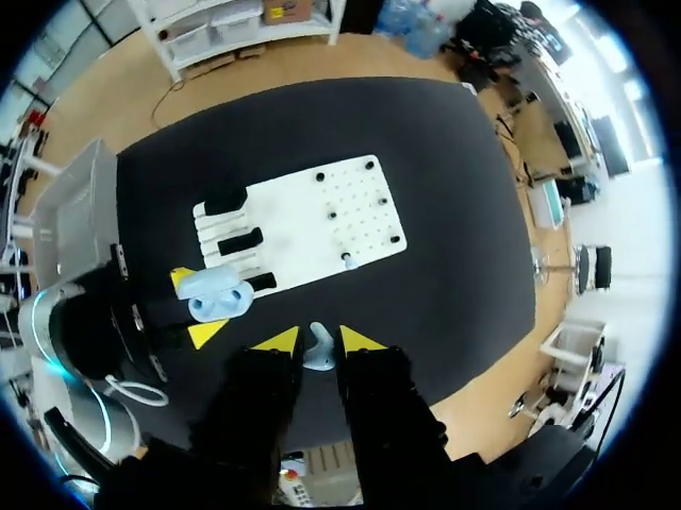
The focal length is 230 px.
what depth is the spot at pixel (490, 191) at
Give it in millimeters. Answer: 372 millimeters.
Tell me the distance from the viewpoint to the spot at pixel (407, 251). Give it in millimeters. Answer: The spot at pixel (407, 251) sits about 340 millimeters away.
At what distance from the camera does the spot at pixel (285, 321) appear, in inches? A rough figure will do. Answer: Depth: 12 inches.
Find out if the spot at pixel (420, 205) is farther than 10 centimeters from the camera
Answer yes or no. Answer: yes
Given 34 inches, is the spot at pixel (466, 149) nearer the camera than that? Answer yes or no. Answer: yes
